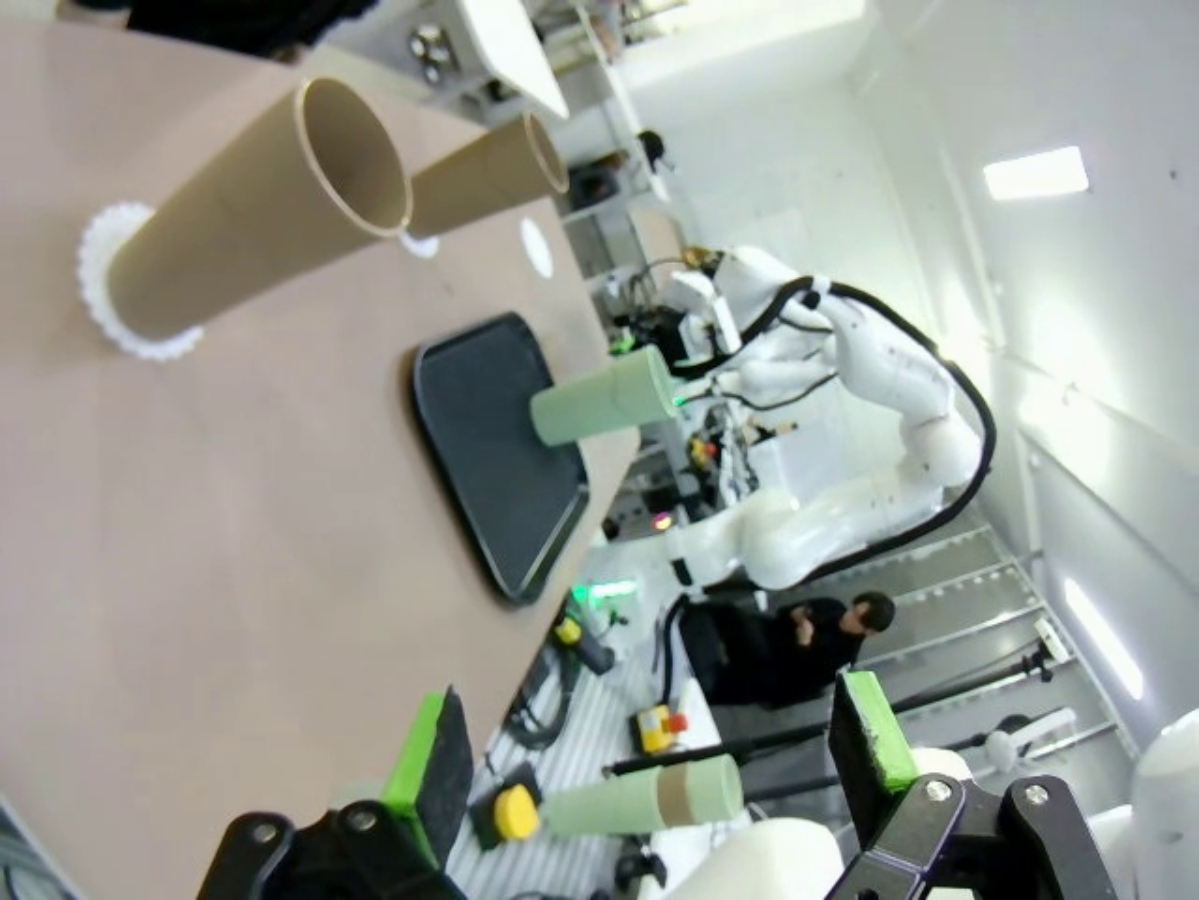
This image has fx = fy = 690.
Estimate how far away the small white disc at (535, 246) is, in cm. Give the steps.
True span ≈ 9.9 cm
Edge pixels: (523, 220), (550, 276)
Span in the image = sqrt((550 - 523)^2 + (276 - 220)^2) = 62 px
Distance = focal length * true span / span in the image = 690 * 9.9 / 62 = 110.2 cm
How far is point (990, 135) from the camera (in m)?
2.796
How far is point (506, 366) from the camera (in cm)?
78.3
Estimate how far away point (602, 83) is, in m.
3.365
